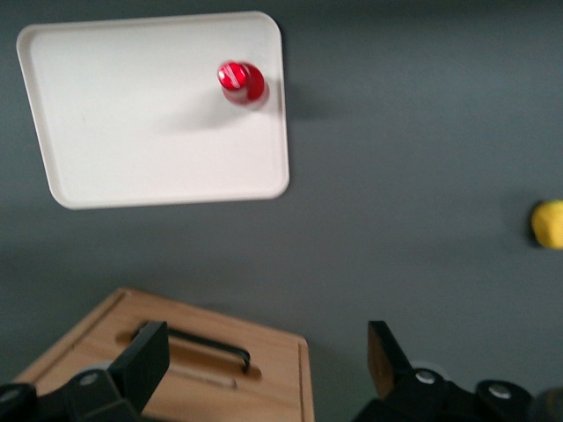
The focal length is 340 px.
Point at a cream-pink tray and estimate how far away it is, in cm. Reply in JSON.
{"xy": [133, 132], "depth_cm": 51.5}
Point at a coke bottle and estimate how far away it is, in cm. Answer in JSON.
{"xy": [242, 83], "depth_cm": 32.8}
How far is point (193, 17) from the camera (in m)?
0.473
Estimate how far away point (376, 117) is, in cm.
51.4
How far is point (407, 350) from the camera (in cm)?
61.5
